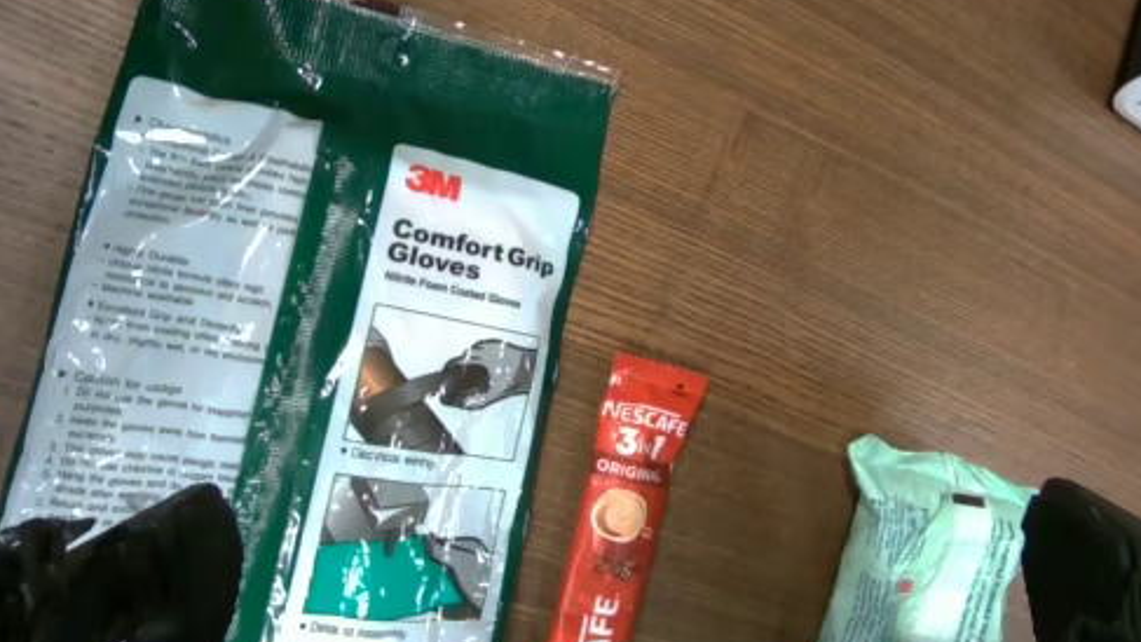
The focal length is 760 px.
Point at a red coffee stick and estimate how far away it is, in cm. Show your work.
Location: (652, 397)
Edge pixels: (582, 512), (656, 534)
Size in the image = √((656 − 582)² + (534 − 512)²) = 77 px
True size ≈ 2.6 cm
Distance from the camera = focal length × true size ÷ size in the image = 760 × 2.6 ÷ 77 = 25.7 cm
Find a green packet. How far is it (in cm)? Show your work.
Location: (336, 209)
Edge pixels: (65, 273), (548, 400)
Size in the image = √((548 − 65)² + (400 − 273)²) = 499 px
True size ≈ 13.2 cm
Distance from the camera = focal length × true size ÷ size in the image = 760 × 13.2 ÷ 499 = 20.1 cm
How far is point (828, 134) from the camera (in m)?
0.286
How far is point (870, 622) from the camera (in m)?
0.252
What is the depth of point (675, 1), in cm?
26.7
